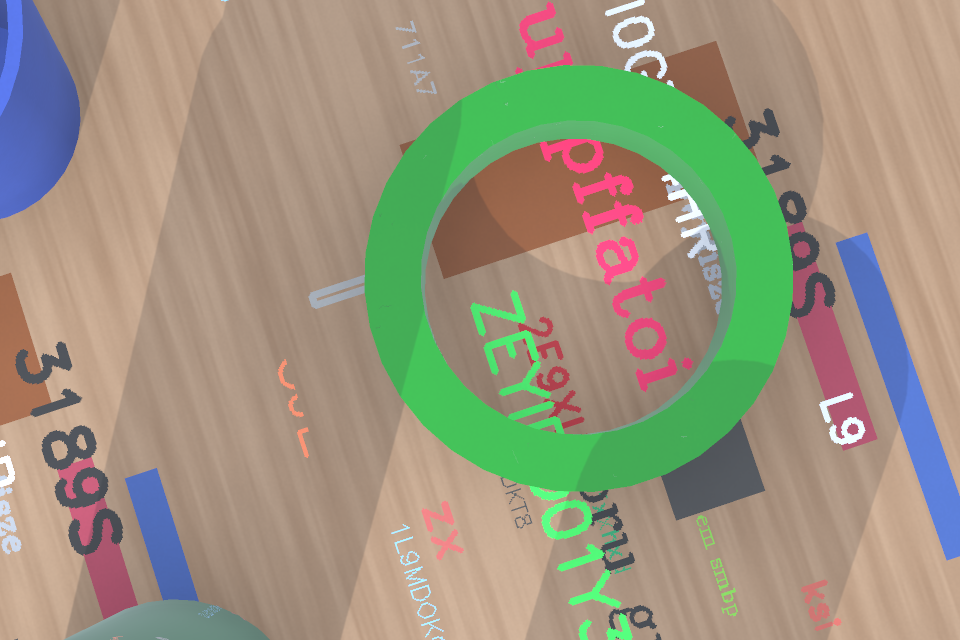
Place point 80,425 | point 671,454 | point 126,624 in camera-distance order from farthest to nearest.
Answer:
point 80,425, point 671,454, point 126,624

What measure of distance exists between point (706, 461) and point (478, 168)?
0.094 metres

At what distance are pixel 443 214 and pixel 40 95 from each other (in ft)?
0.352

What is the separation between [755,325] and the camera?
0.379 meters

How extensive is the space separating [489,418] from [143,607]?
9.5 cm

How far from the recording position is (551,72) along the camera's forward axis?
383 millimetres

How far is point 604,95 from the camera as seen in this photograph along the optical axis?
383mm

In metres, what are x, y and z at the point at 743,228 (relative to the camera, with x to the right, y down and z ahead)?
(0.063, -0.022, 0.380)

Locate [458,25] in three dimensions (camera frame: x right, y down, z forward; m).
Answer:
(-0.006, -0.076, 0.409)

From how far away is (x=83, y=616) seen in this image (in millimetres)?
399

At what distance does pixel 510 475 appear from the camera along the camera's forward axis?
377mm

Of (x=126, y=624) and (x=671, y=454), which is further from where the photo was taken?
(x=671, y=454)

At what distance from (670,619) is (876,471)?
6.4cm

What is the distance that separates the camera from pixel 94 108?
408mm

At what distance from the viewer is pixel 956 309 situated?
15.86 inches

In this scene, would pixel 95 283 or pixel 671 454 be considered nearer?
pixel 671 454

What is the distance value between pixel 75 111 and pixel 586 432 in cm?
15.2

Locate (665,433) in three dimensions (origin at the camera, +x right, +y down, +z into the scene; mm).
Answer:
(44, 27, 377)

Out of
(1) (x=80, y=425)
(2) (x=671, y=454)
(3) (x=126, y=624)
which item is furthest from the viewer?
(1) (x=80, y=425)

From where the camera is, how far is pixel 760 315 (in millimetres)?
379

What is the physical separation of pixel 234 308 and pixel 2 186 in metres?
0.070

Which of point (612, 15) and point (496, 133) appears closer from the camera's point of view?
point (496, 133)

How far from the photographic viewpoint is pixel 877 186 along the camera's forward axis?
40.5 cm
